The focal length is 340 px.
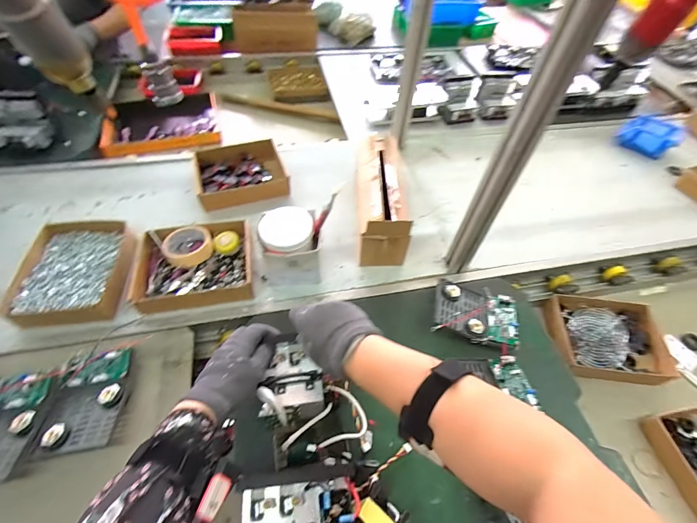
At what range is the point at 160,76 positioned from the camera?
31.8 centimetres

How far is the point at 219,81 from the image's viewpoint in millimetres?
1421

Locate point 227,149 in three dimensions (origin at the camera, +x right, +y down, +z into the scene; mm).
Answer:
(-325, -301, 915)

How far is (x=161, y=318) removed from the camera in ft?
2.14

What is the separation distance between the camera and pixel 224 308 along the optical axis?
0.68 metres

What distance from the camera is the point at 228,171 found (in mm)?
901

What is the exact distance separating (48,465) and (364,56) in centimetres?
155.0

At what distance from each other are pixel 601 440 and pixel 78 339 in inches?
39.42

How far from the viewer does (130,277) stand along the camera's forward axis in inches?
28.02

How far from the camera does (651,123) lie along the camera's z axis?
43.22 inches

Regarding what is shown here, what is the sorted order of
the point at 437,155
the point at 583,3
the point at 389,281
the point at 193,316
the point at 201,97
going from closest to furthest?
the point at 583,3 < the point at 193,316 < the point at 389,281 < the point at 437,155 < the point at 201,97

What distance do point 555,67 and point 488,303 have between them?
0.41 m

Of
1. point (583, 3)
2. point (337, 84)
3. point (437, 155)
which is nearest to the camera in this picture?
point (583, 3)

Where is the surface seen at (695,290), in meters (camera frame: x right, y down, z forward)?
(0.866, 0.073, 0.848)

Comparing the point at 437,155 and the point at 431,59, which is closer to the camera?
the point at 437,155

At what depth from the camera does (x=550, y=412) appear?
579 millimetres

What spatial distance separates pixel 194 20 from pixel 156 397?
1.68 meters

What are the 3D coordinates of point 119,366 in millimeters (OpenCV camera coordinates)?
(-387, 177, 574)

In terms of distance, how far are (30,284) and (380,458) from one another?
2.338ft

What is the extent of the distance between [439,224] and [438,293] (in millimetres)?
219

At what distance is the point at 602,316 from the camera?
735mm

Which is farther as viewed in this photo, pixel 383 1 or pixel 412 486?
pixel 383 1
